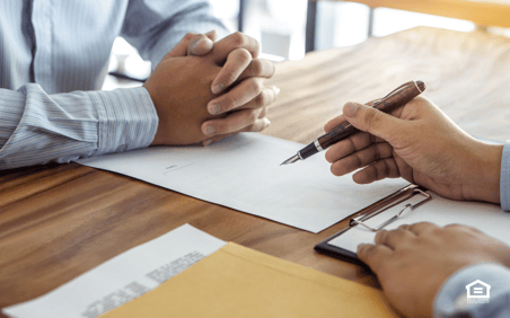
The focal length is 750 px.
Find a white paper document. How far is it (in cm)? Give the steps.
Pixel: (252, 178)
Endpoints: (80, 160), (407, 183)
Span in the image = sqrt((407 - 80)**2 + (183 - 160)**2) = 328 px
Real span ~ 27.4 cm
Distance from the camera = focal length * real span / span in the image = 750 * 27.4 / 328 = 62.7 cm
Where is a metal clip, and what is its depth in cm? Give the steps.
Pixel: (393, 218)
Endpoints: (351, 226), (429, 194)
Span in the image = sqrt((429 - 351)**2 + (226 - 194)**2) = 84 px
Real span ~ 6.2 cm
Distance from the camera = focal length * real span / span in the image = 750 * 6.2 / 84 = 55.4 cm
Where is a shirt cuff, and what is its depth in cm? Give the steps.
Pixel: (124, 120)
Endpoints: (119, 151), (130, 88)
Span in the image = sqrt((130 - 119)**2 + (151 - 88)**2) = 64 px
Real span ~ 5.8 cm
Distance from the camera = focal length * real span / span in the image = 750 * 5.8 / 64 = 68.0 cm
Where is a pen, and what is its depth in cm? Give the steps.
Pixel: (351, 130)
Endpoints: (280, 165), (423, 82)
Span in the image = sqrt((423 - 280)**2 + (165 - 82)**2) = 165 px
Real span ~ 13.5 cm
Distance from the camera = focal length * real span / span in the image = 750 * 13.5 / 165 = 61.4 cm
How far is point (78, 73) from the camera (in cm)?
86.7
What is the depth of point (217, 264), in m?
0.492
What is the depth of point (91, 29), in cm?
86.4
